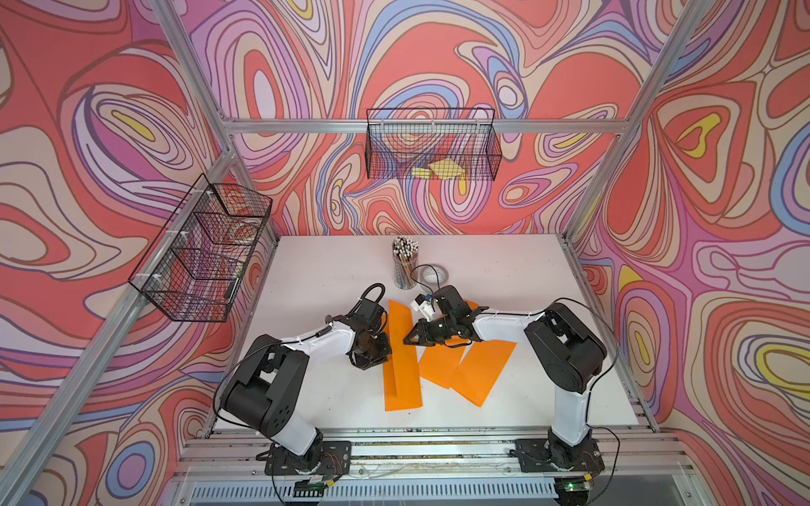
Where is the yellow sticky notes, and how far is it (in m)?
(444, 168), 0.931 m
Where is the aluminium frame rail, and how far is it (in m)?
(407, 466), 0.741 m
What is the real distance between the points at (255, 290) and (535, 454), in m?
1.016
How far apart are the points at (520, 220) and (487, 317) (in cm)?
67.8
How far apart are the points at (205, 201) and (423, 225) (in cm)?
72.8
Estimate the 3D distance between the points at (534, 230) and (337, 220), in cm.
79.5
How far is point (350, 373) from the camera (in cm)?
88.3
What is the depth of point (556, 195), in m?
1.136
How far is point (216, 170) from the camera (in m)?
0.882
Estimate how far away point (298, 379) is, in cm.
46.9
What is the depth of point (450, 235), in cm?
127.9
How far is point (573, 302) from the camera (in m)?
0.548
